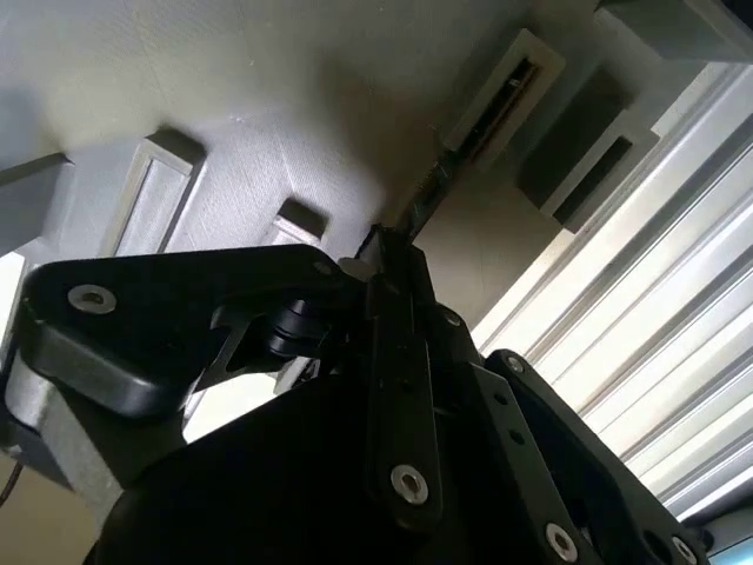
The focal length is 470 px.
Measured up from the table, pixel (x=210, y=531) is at 12.1 cm.
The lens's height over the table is 15.6 cm.
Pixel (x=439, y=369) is 7.3 cm above the table.
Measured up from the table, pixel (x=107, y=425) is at 10.8 cm.
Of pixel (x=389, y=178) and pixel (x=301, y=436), pixel (x=301, y=436) is higher.
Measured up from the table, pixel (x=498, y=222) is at 0.0 cm.
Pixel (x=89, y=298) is 9.4 cm above the table.
